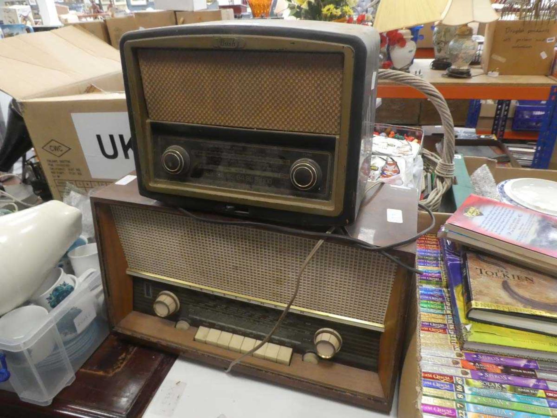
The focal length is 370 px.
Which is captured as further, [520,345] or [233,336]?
[233,336]

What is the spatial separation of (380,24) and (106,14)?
2591mm

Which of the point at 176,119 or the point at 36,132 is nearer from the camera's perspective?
the point at 176,119

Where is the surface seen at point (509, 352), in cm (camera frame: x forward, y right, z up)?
(49, 31, -19)

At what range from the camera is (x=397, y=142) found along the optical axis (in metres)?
0.98

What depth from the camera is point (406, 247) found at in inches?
18.6

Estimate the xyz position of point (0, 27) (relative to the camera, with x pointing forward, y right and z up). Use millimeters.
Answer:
(2129, -1605, 1049)

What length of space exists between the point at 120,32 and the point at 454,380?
1759 mm

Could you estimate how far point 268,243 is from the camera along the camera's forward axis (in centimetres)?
55

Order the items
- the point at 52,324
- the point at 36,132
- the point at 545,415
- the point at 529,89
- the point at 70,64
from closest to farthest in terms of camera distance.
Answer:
the point at 545,415, the point at 52,324, the point at 36,132, the point at 70,64, the point at 529,89

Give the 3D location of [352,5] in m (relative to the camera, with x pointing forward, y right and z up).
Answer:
(1.50, 0.30, 0.83)

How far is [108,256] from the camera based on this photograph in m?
0.63

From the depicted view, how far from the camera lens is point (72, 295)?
0.62 m

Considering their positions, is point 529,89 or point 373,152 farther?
point 529,89

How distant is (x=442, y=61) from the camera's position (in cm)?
175

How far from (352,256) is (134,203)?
35 cm

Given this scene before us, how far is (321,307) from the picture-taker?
571 mm

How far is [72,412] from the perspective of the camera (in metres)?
0.57

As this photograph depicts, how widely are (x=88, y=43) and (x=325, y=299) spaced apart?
123 centimetres

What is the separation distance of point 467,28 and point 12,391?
184cm

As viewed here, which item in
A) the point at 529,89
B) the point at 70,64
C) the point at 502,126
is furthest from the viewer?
the point at 502,126

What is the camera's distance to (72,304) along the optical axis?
0.61m

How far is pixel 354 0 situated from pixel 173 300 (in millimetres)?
1390
